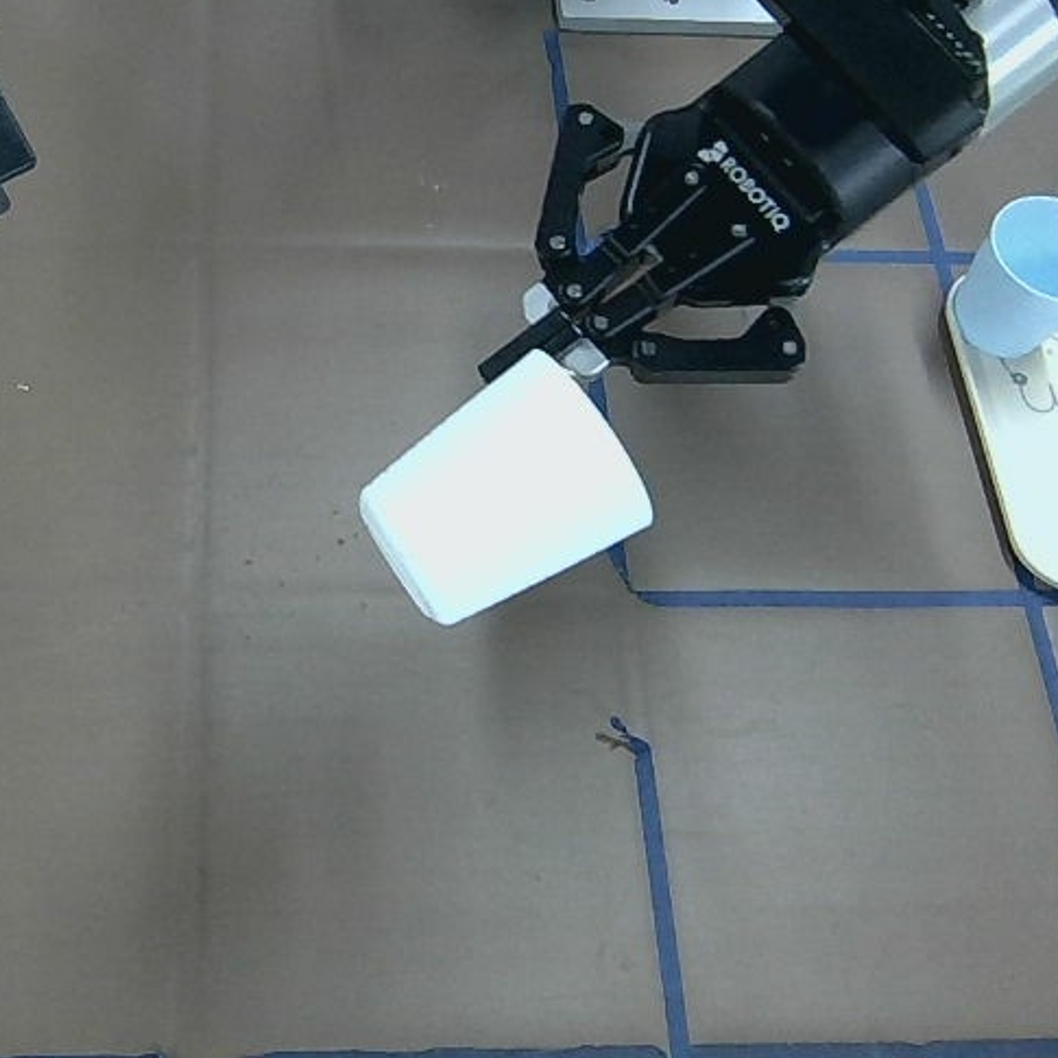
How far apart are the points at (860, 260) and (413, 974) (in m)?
0.534
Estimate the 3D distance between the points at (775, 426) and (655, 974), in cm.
33.4
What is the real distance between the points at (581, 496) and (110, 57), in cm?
62.0
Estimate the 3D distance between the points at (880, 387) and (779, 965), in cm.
35.8
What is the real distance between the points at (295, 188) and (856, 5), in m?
0.556
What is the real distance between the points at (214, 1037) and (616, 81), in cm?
66.2
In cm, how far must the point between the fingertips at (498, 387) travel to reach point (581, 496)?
5.4
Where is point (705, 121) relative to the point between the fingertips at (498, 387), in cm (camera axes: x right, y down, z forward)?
7.4, -9.6, -0.7
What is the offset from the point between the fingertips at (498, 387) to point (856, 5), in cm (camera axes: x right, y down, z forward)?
10.0, -11.9, -8.7
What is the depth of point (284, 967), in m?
0.759
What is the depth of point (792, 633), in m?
0.862
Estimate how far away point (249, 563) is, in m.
0.863
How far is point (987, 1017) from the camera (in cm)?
76.2
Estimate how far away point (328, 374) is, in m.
0.927
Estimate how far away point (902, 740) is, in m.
0.832
